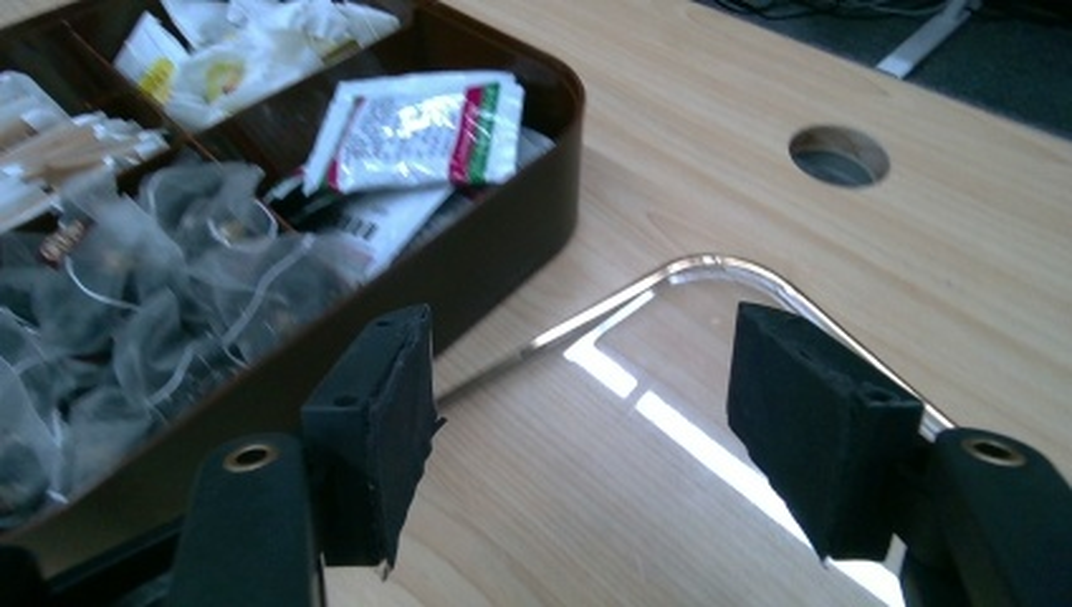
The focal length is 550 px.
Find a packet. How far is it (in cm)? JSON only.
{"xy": [418, 130], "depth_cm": 21.6}
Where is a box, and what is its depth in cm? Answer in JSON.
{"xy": [471, 266], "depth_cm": 20.3}
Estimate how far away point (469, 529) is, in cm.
18.4
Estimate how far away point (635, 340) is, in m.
0.225
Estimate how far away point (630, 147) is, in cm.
29.3
